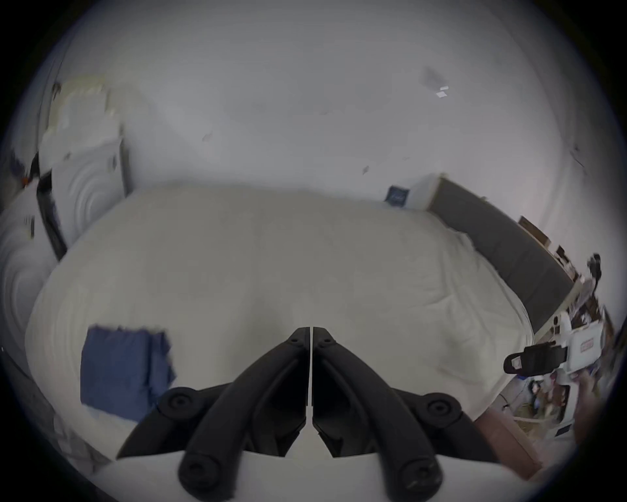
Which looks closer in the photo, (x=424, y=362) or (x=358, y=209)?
(x=424, y=362)

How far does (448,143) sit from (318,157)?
3.442 feet

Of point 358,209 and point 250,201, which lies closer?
point 250,201

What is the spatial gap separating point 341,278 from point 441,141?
1345 millimetres

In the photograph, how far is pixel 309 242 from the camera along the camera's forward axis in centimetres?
61.0

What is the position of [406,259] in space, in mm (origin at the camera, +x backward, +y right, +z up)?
(-651, 353, -31)

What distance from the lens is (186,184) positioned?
0.809 meters

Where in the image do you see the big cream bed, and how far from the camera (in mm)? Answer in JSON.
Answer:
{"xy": [272, 258], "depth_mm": 506}

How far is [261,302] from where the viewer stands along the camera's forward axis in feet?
1.266

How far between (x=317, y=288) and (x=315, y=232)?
10.50 inches

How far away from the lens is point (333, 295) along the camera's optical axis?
0.446m

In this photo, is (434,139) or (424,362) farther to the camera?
(434,139)

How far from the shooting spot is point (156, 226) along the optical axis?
0.487 metres

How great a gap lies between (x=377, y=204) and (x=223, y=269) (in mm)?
1035

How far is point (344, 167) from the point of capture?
106.1 centimetres

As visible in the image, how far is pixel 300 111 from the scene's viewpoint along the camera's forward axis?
0.818 m

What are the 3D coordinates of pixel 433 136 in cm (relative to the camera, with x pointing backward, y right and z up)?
(-97.8, 86.2, 83.2)

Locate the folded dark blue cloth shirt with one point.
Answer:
[123, 366]

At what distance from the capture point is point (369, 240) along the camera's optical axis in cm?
70.8
